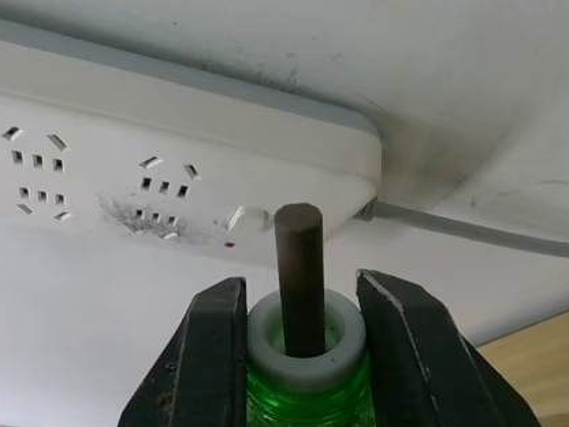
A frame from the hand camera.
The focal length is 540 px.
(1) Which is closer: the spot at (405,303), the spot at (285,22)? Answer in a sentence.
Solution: Comparing the spot at (405,303) with the spot at (285,22), the nearer to the camera is the spot at (405,303).
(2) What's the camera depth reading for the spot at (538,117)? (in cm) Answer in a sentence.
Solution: Along the camera's viewing axis, the spot at (538,117) is 17.9 cm out.
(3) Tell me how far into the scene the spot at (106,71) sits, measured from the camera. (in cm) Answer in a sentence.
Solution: The z-distance from the camera to the spot at (106,71) is 14.8 cm.
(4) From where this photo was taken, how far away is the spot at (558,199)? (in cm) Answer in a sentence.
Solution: The camera sees the spot at (558,199) at a depth of 22.1 cm.
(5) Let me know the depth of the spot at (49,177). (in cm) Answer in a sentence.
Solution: In this image, the depth of the spot at (49,177) is roughly 17.1 cm.
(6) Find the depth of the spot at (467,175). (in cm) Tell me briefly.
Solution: The camera depth at the spot at (467,175) is 20.9 cm.
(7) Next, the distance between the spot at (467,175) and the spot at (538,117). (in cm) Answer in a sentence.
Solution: Between the spot at (467,175) and the spot at (538,117), the distance is 3.7 cm.
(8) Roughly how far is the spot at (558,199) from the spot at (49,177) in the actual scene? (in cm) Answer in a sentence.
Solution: The direct distance between the spot at (558,199) and the spot at (49,177) works out to 19.5 cm.
